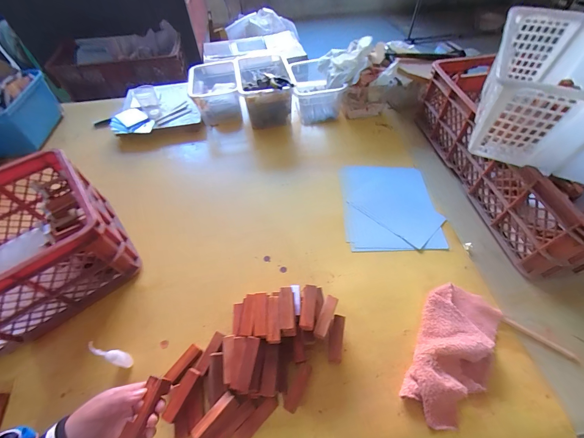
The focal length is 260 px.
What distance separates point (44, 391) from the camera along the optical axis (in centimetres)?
48.2

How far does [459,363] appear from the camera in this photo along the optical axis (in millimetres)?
470

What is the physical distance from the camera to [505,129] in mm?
487

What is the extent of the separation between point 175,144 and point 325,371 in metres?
0.82

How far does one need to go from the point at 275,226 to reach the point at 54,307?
0.49 metres

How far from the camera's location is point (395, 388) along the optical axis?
463 millimetres

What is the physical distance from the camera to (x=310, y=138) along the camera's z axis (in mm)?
889

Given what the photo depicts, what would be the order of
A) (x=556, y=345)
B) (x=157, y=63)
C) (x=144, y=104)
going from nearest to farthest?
(x=556, y=345), (x=144, y=104), (x=157, y=63)

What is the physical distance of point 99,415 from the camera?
30.0 cm

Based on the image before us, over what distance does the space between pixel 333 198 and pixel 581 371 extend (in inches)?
22.80

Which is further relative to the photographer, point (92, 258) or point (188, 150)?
point (188, 150)

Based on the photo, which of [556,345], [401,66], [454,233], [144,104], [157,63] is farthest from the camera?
[157,63]

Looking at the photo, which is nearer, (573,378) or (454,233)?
(573,378)

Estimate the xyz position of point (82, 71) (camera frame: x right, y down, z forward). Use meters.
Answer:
(-1.040, -0.737, 1.296)

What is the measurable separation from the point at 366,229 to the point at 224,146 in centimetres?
55.8

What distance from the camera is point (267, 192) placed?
0.76 metres

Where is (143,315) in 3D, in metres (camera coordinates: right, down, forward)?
(-0.314, 0.204, 0.551)

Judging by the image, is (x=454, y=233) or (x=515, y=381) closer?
(x=515, y=381)

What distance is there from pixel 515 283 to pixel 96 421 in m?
0.77

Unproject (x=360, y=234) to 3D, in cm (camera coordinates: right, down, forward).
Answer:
(17.4, 3.9, 66.0)

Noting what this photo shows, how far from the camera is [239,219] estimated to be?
0.71 m

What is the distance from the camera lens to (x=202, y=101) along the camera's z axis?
0.86m

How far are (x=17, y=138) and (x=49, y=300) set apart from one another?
659 mm
